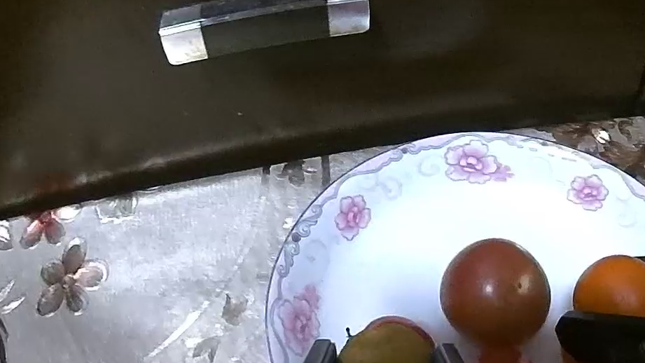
If I put my fingers on the left side of the large dark red tomato near (494, 291), from the camera's view, are they between the large dark red tomato near (494, 291) and the metal handle?
Answer:
Yes
To slide the large dark red tomato near (494, 291) away from the centre of the photo, which side of it should I push, left or right?
Answer:
Left
